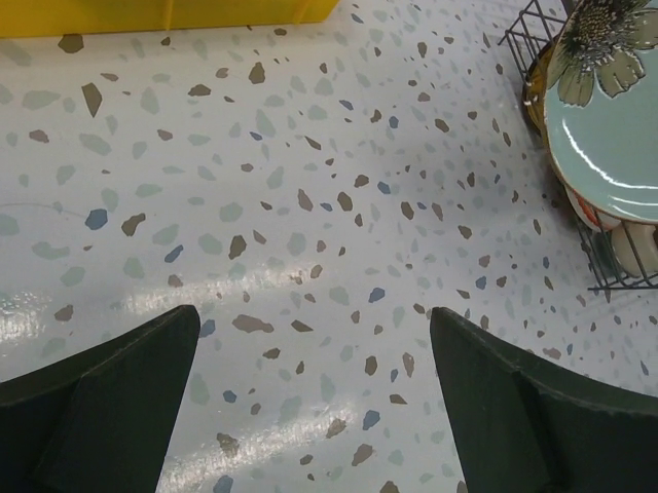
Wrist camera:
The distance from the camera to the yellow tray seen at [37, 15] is 25.8 cm.
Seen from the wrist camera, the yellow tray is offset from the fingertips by 18.4 cm left.
